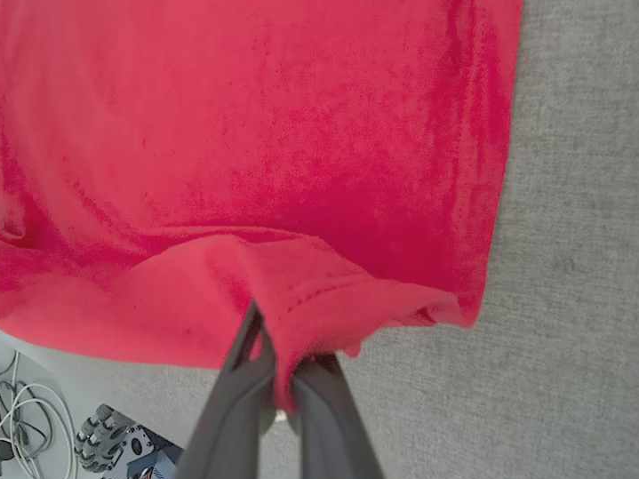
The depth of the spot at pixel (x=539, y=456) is 154 millimetres.
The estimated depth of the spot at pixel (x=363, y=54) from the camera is 171 millimetres.
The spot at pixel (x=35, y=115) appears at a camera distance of 285 millimetres.
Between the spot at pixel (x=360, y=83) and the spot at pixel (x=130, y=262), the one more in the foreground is the spot at pixel (x=360, y=83).
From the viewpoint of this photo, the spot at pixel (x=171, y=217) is 222 millimetres away.
